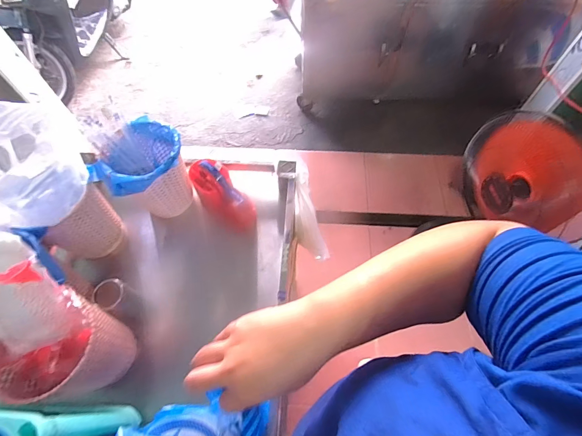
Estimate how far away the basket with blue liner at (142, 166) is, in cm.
63.4
